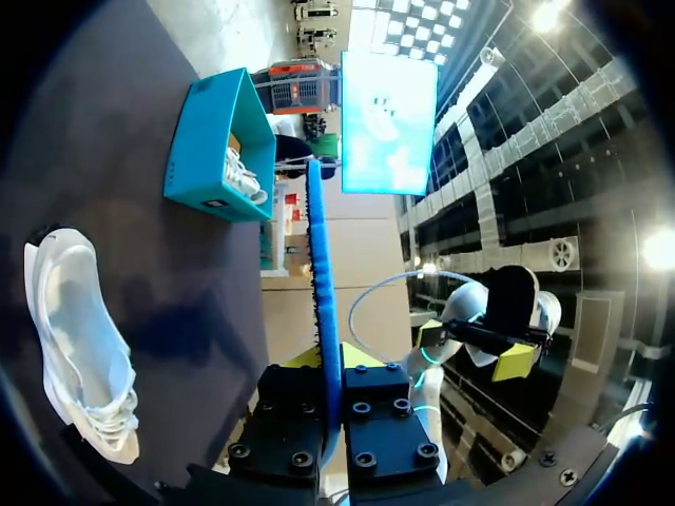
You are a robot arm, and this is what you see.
the camera and pixel (391, 224) more than 1 m apart? (Y/N)
=> Y
Pixel (494, 162) to pixel (353, 329), how far? Roughly is fine.
=> 5.0 m
From the camera's point of view, which is nearer: pixel (353, 329) or pixel (461, 367)?
=> pixel (353, 329)
Between pixel (361, 220) and pixel (494, 162), what's closest to the camera?
=> pixel (361, 220)
From the camera, how far is pixel (484, 97)? Roughly is fine.
=> 3.6 m
